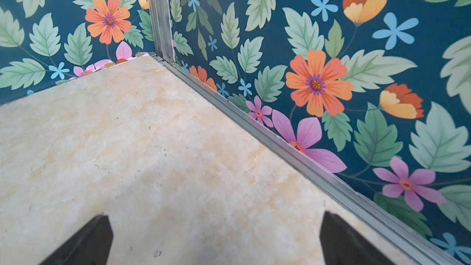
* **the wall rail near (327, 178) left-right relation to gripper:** Right.
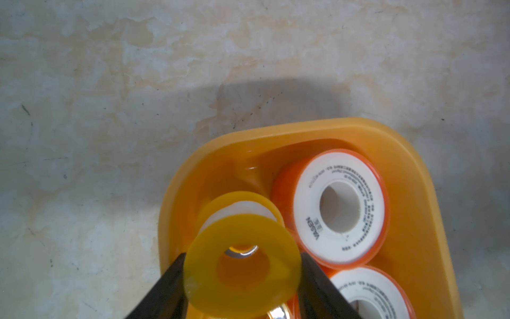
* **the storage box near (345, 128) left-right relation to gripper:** Right.
